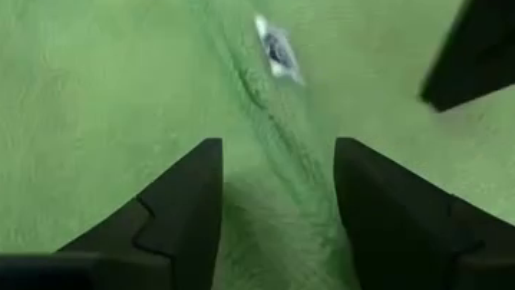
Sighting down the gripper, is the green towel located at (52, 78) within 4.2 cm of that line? No.
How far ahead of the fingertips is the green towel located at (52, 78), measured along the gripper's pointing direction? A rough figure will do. Ignoring sideways offset, the green towel located at (52, 78) is ahead of the fingertips along the tool axis by 4 cm.
